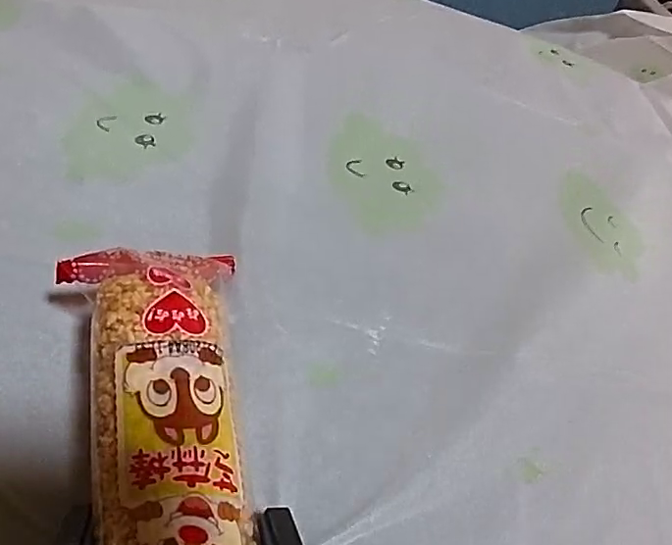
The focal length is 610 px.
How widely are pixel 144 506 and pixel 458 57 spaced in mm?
305

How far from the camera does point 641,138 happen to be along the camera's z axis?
330 millimetres

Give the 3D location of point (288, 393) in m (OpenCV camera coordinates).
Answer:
(-0.011, 0.030, 0.147)

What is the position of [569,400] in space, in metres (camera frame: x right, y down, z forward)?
(0.072, 0.035, 0.171)

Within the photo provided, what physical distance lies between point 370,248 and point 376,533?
0.305 feet

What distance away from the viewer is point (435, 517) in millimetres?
134

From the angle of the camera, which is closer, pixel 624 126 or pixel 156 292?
pixel 156 292

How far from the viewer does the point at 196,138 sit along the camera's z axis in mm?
212

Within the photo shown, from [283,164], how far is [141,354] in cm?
11.6

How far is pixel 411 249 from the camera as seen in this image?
7.82 inches

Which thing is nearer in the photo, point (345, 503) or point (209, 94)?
point (345, 503)

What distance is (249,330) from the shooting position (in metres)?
0.16

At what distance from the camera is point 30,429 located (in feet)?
0.39

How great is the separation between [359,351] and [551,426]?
0.200ft

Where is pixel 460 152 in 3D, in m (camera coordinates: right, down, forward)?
(0.054, -0.051, 0.251)

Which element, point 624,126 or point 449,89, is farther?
point 624,126

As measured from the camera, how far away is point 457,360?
0.17 m

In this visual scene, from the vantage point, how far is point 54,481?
0.11 m

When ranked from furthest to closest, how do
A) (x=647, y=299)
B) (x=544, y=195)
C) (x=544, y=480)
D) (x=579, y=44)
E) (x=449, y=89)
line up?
1. (x=579, y=44)
2. (x=449, y=89)
3. (x=544, y=195)
4. (x=647, y=299)
5. (x=544, y=480)

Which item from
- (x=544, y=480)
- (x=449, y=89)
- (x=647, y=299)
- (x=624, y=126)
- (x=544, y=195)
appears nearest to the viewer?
(x=544, y=480)

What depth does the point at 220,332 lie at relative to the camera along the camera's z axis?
0.12m

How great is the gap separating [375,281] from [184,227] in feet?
0.20

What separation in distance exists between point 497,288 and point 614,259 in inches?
2.83
